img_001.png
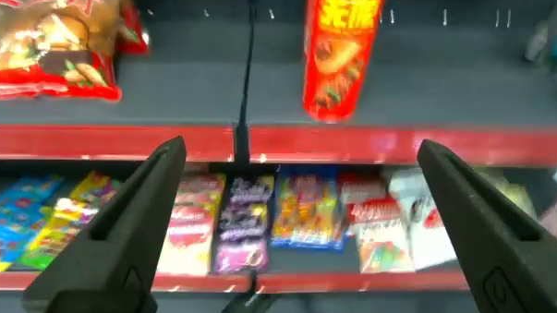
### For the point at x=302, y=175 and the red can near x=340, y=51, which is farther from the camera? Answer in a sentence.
My answer is the point at x=302, y=175.

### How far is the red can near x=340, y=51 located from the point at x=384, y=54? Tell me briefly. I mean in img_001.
22.3 cm

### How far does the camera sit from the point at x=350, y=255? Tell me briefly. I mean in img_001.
Close to 67.5 cm.

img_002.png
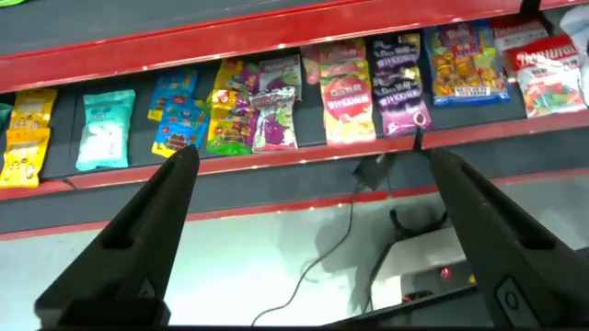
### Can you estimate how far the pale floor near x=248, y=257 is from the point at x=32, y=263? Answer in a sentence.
They're about 95.1 cm apart.

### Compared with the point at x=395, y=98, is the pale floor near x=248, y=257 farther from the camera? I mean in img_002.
yes

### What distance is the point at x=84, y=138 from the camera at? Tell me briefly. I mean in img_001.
35.3 cm.

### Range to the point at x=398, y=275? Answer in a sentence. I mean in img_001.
It's about 65.6 cm away.

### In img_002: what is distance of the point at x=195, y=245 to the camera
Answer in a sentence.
It's 117.2 cm away.

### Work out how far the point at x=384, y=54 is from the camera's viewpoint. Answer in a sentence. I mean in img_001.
I'd say 48.1 cm.

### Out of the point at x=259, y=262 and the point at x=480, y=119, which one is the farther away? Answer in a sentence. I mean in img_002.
I'd go with the point at x=259, y=262.

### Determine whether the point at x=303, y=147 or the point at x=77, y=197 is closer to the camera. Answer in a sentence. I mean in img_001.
The closer one is the point at x=303, y=147.

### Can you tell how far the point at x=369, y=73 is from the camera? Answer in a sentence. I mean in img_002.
I'd estimate 72.8 cm.

